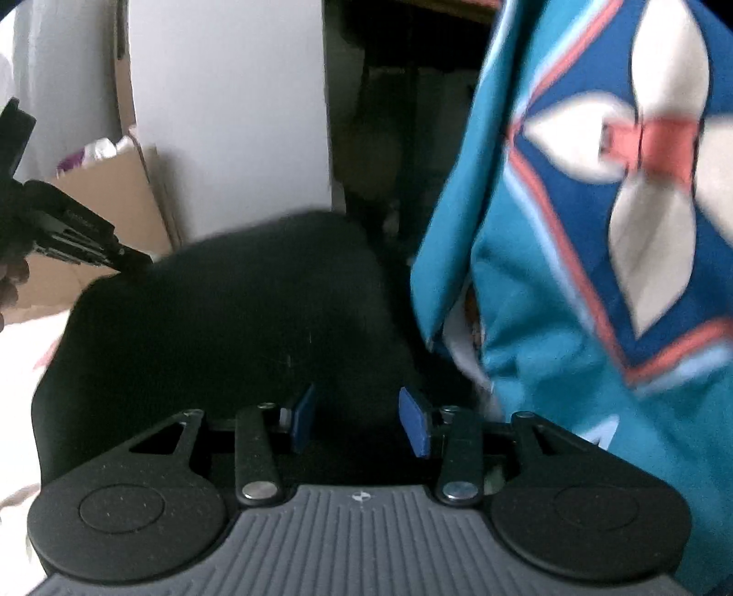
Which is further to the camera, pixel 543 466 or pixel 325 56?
pixel 325 56

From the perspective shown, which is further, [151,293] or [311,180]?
[311,180]

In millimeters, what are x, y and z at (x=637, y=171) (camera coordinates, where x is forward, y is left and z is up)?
(79, -90, 48)

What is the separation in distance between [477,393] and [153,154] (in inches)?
16.82

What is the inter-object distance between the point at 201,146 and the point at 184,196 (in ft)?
0.219

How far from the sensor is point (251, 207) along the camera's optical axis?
1.232 ft

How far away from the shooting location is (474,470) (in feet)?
0.204

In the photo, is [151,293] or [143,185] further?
[143,185]

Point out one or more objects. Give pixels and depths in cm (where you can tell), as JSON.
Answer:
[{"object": "black garment", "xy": [229, 321], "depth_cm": 22.0}, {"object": "white bed", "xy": [28, 330]}, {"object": "teal garment", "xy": [573, 275], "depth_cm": 12.8}]

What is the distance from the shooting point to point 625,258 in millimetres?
99

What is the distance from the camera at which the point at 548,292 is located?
0.515 ft

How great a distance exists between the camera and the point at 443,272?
0.236 meters

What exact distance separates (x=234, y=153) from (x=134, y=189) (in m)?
0.134

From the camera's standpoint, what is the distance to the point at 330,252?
28.7 centimetres

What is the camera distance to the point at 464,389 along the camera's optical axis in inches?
9.59

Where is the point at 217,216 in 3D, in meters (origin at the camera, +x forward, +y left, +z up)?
(0.376, 0.184, 0.120)

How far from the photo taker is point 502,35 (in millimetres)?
124

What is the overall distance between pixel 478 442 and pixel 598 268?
3.61 inches
